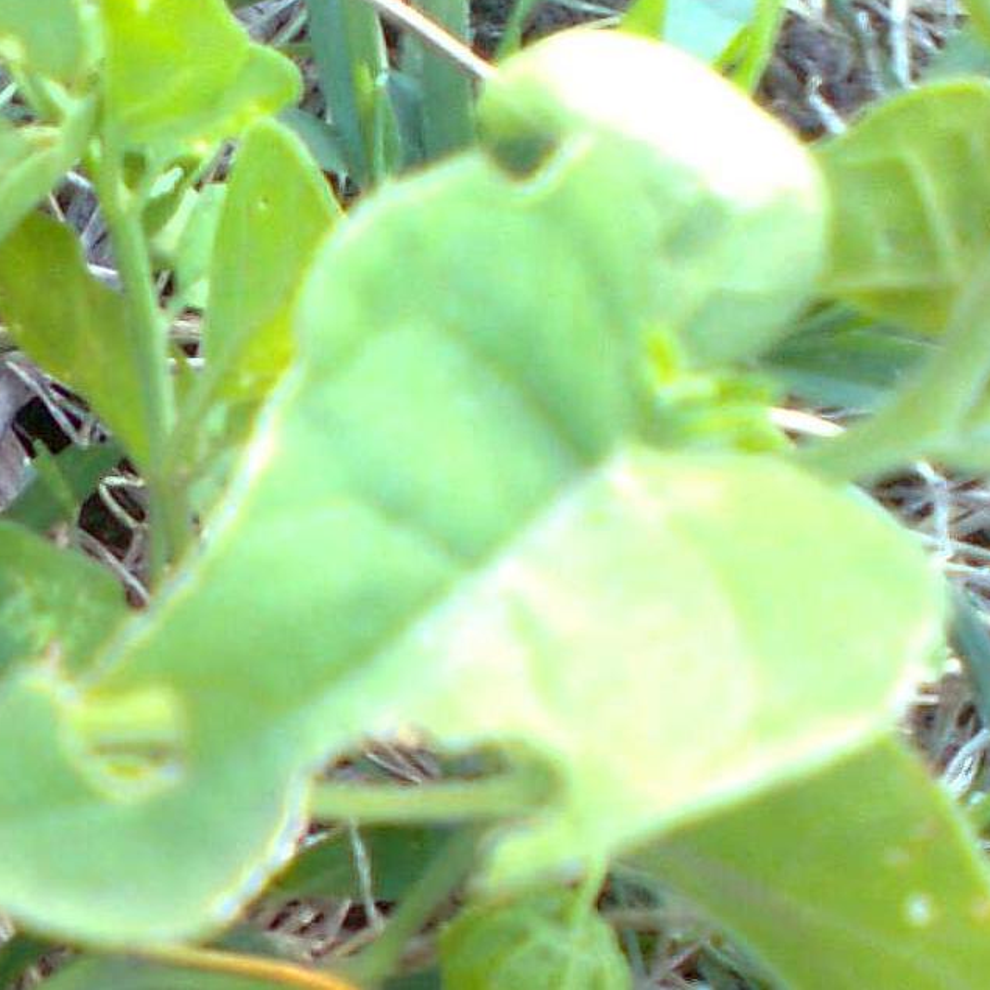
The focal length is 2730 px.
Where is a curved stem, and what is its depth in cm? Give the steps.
Position in the image: (148, 363)
Opposite edges: (112, 143), (173, 562)
Apparent size = √((173 − 112)² + (562 − 143)²) = 423 px
Real size ≈ 4.0 cm
Distance from the camera = focal length × real size ÷ apparent size = 2730 × 4.0 ÷ 423 = 25.8 cm
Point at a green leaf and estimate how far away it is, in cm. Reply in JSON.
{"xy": [438, 553], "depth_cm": 18.6}
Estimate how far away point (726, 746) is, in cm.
17.9
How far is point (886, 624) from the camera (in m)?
0.184
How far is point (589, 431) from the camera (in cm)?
19.4
